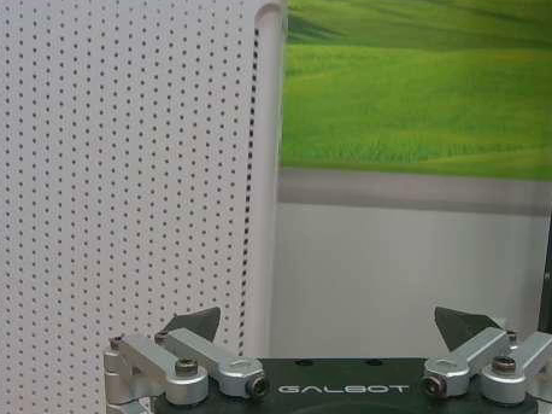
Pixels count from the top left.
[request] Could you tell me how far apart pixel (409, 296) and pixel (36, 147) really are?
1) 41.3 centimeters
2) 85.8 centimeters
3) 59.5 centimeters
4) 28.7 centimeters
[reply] 2
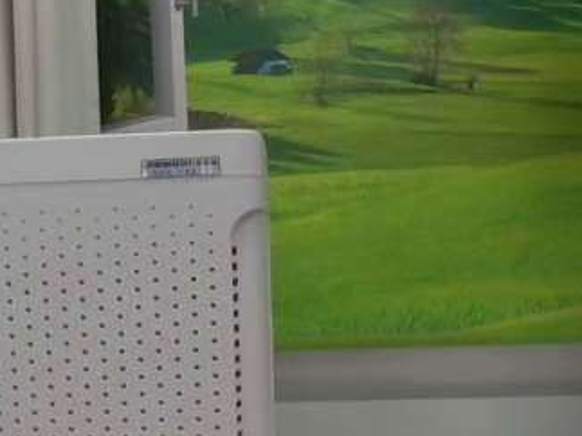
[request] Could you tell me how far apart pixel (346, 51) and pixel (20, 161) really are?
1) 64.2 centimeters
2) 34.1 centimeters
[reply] 1
